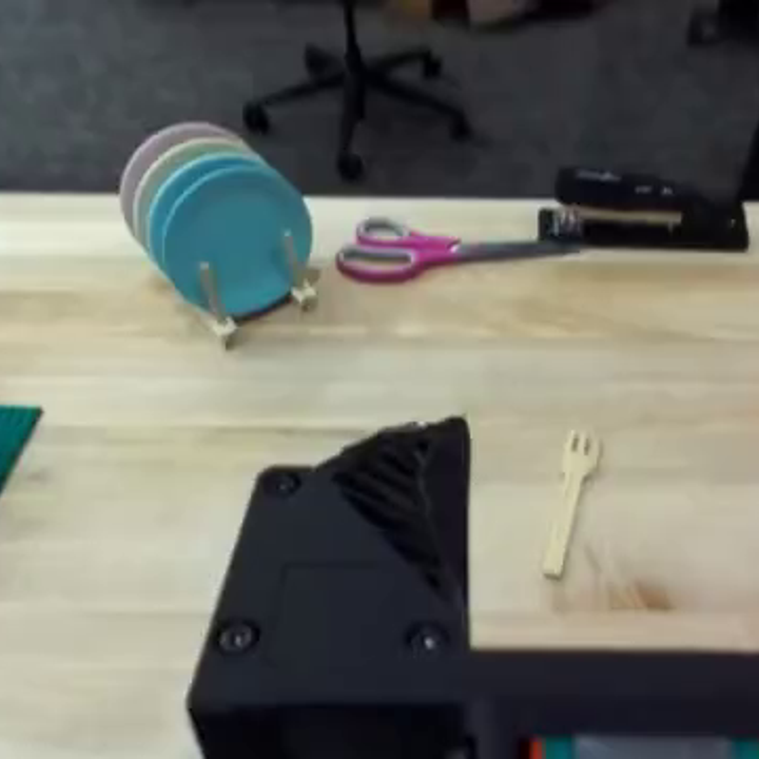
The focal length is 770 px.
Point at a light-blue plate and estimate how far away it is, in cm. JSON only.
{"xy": [241, 207], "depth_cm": 55.2}
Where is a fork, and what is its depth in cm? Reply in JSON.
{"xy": [585, 445], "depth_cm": 53.4}
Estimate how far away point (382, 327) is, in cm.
60.5
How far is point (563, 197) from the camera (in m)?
0.64
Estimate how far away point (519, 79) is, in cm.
255.8
